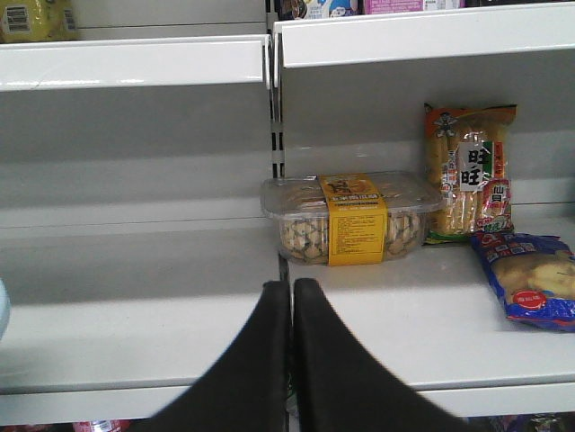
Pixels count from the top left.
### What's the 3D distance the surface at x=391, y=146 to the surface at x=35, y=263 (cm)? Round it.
57 cm

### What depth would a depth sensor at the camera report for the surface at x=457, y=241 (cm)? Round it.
65 cm

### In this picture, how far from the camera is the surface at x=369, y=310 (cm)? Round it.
51 cm

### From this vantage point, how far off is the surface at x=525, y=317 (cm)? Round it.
45 cm

